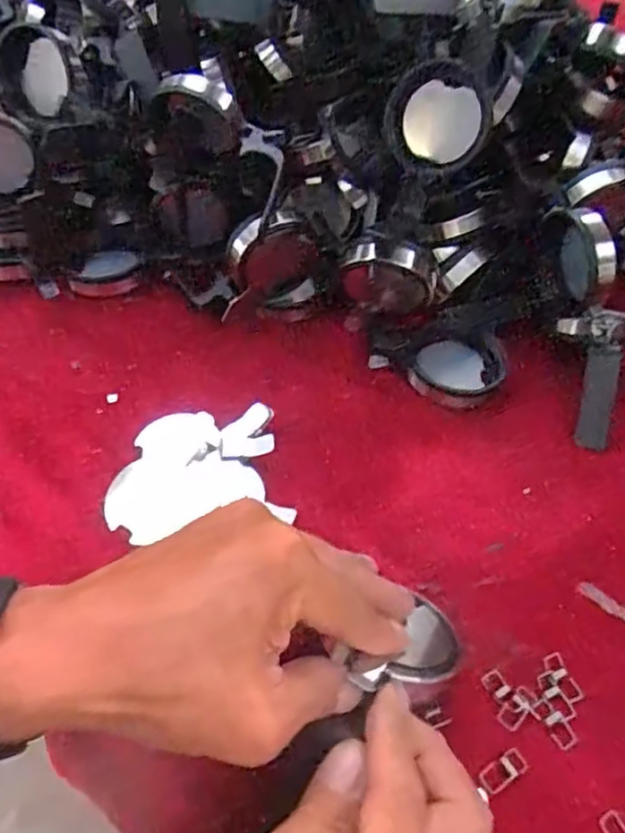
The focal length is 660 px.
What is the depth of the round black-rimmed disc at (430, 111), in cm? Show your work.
Edge pixels: (437, 59), (437, 177)
Actual size ≈ 8.0 cm
Apparent size = 177 - 59 = 118 px
Depth = focal length · actual size / apparent size = 660 · 8.0 / 118 = 44.7 cm
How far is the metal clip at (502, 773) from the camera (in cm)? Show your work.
Edge pixels: (480, 786), (521, 754)
Actual size ≈ 2.4 cm
Apparent size = √((521 - 480)² + (786 - 754)²) = 52 px
Depth = focal length · actual size / apparent size = 660 · 2.4 / 52 = 30.5 cm
